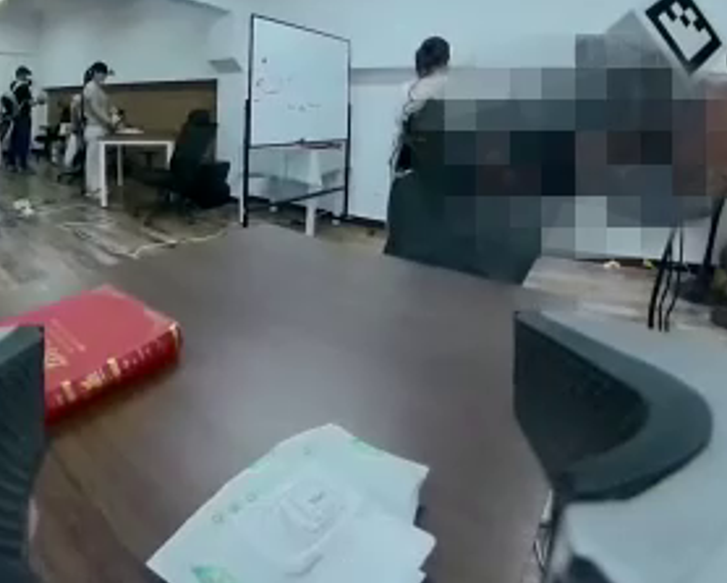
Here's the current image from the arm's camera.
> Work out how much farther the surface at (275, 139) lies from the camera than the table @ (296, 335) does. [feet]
6.6 feet
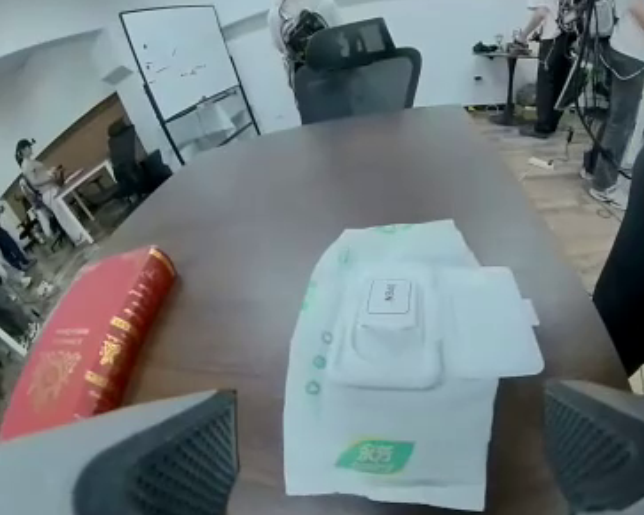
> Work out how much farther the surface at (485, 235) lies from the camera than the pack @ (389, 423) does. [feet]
0.4 feet
